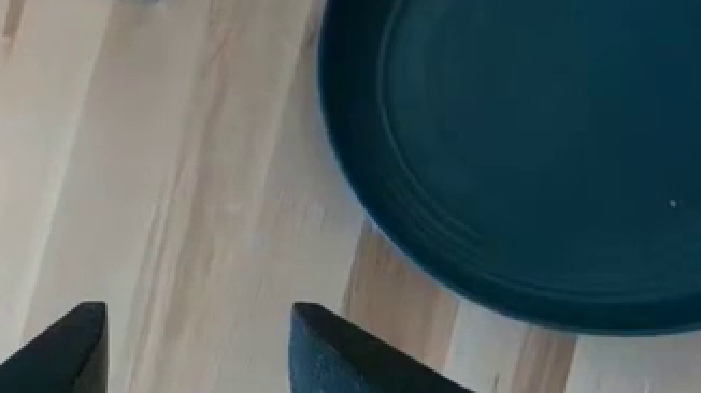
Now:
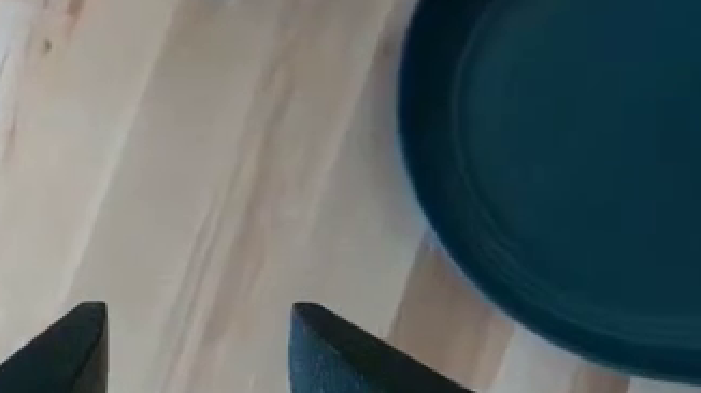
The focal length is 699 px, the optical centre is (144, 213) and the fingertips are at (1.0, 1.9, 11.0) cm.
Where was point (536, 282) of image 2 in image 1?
[479, 254]
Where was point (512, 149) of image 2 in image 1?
[441, 126]
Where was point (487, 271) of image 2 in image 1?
[428, 249]
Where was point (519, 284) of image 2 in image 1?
[462, 259]
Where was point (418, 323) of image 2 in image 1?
[368, 305]
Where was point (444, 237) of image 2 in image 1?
[380, 220]
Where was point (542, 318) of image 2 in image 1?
[488, 290]
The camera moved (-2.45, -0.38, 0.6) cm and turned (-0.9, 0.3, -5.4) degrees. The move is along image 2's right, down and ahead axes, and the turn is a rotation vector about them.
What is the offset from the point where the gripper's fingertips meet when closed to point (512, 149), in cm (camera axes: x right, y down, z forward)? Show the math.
Match in image 1: (441, 126)
Lens distortion: small
Without the rotation = (441, 126) rotated by (0.9, -0.3, 5.4) degrees = (445, 143)
Parallax in x = 445 - 512 = -67 px
Pixels from centre = 445 - 144 = 301 px
Depth = (focal length * move right - pixels from centre * move ahead) / parallax = (699 * (-2.45) - 301 * 0.6) / (-67) = (-1712.55 - 180.6) / (-67) = -1893.15 / (-67) = 28.3 cm
Right of the camera ~ 15.1 cm
Down from the camera ~ -2.6 cm
Offset = (right, down, depth) - fingertips = (15.1, -2.6, 28.3) - (1.0, 1.9, 11.0) = (14.1, -4.5, 17.3) cm
Is that point where the fingertips would close? no
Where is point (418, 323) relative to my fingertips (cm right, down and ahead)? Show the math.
Match in image 1: (368, 305)
Lens distortion: small
Without the rotation = (368, 305) rotated by (0.9, -0.3, 5.4) degrees = (354, 314)
Parallax in x = 354 - 418 = -64 px
Pixels from centre = 354 - 144 = 210 px
Depth = (focal length * move right - pixels from centre * move ahead) / parallax = (699 * (-2.45) - 210 * 0.6) / (-64) = (-1712.55 - 126) / (-64) = -1838.55 / (-64) = 28.7 cm
Right of the camera = (x - centre x) * depth / focal length = (418 - 144) * 28.7 / 699 = 11.3 cm
Down from the camera = (y - centre y) * depth / focal length = (323 - 213) * 28.7 / 699 = 4.5 cm
Offset = (right, down, depth) - fingertips = (11.3, 4.5, 28.7) - (1.0, 1.9, 11.0) = (10.3, 2.6, 17.7) cm
Is that point where the fingertips would close? no
